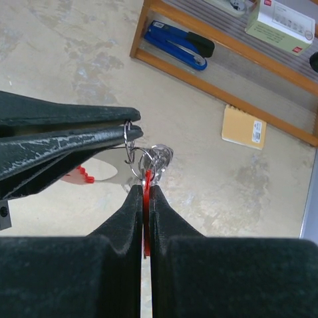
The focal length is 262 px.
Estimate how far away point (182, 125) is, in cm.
56.4
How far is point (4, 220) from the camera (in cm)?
14.7
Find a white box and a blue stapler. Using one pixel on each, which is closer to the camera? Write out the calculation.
White box: at (280, 22), depth ≈ 43.6 cm
Blue stapler: at (178, 41), depth ≈ 55.7 cm
Compare the depths: 43.6 < 55.7
Answer: white box
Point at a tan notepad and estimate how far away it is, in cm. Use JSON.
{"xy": [243, 127], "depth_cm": 58.9}
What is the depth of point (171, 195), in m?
0.526
